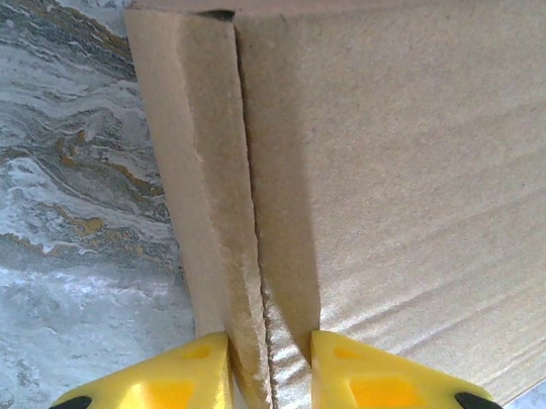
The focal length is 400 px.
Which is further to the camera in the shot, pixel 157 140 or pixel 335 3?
pixel 157 140

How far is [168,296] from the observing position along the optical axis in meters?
0.128

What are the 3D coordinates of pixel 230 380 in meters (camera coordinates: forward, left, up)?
(0.081, 0.009, -0.036)

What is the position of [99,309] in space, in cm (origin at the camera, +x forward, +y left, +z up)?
(11.9, 5.3, -3.2)

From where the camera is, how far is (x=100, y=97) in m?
0.095

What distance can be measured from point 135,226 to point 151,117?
0.111 ft

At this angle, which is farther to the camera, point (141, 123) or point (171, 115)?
point (141, 123)

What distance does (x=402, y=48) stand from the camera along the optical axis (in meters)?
0.075

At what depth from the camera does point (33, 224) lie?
0.328 feet

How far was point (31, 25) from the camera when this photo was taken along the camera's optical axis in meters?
0.083

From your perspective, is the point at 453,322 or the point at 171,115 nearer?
the point at 171,115

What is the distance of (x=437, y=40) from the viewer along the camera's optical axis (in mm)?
78

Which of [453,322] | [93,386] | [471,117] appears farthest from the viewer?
[453,322]

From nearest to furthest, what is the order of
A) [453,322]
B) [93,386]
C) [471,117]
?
1. [93,386]
2. [471,117]
3. [453,322]

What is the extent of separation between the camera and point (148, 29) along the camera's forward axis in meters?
0.075

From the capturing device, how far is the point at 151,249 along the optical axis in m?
0.118

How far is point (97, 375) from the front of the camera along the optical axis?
0.128 meters

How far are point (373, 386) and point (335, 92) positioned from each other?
0.173ft

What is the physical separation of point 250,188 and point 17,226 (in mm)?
67

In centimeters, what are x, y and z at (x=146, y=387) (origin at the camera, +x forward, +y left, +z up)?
(6.9, 2.2, -3.2)

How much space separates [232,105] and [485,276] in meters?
0.098

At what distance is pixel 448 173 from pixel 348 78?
39mm

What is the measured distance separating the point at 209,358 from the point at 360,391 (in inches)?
1.13
